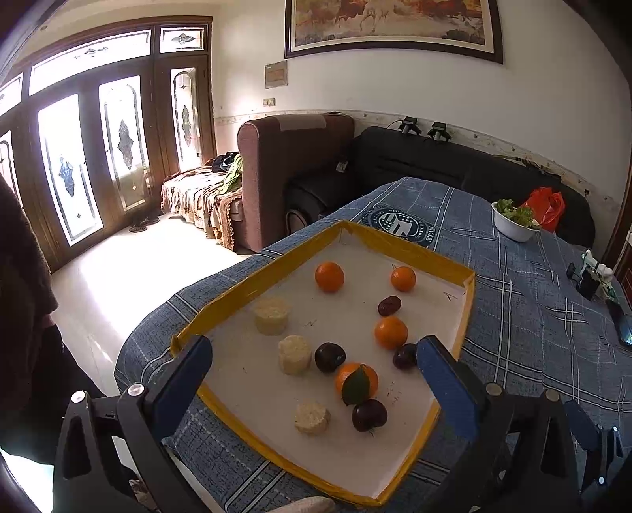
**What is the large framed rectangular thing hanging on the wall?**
A framed picture

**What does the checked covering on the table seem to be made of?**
Woven fabric

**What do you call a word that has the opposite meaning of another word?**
A word with the opposite meaning is called an antonym.

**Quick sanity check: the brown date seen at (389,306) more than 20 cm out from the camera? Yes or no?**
yes

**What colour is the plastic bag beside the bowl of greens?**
The plastic bag is red.

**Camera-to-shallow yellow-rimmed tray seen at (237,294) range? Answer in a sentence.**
In this image, the depth of the shallow yellow-rimmed tray seen at (237,294) is roughly 26.0 cm.

